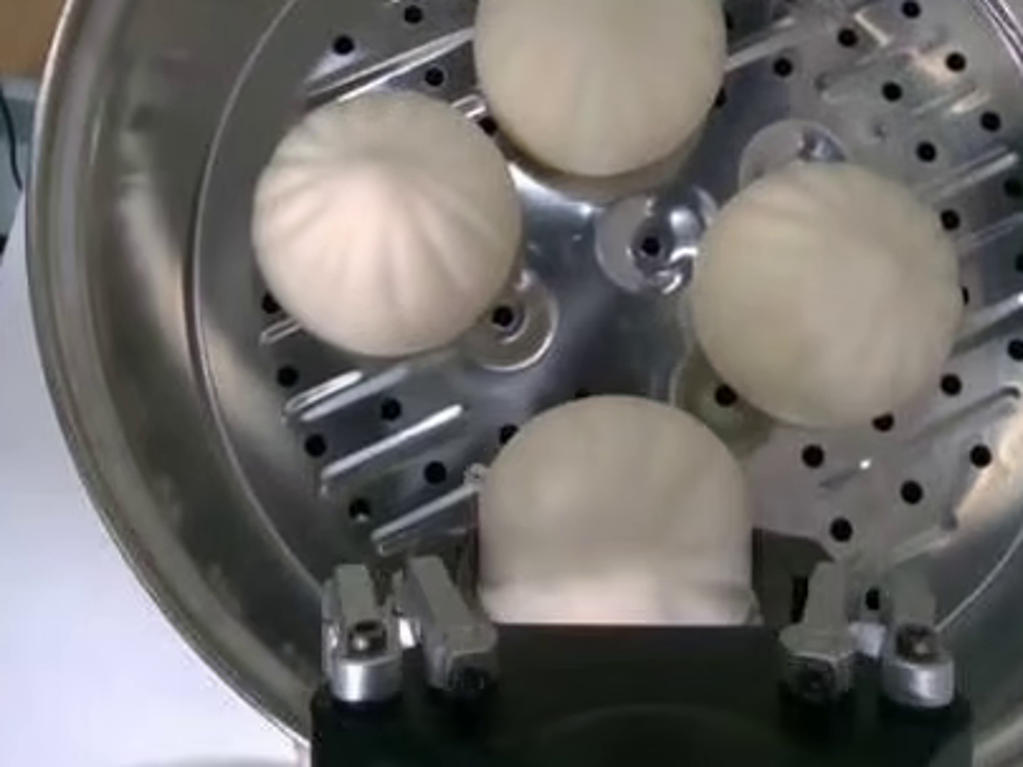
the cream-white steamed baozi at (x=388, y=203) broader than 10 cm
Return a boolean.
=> false
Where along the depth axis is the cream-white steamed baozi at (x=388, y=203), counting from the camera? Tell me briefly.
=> The range from the camera to the cream-white steamed baozi at (x=388, y=203) is 21.5 cm.
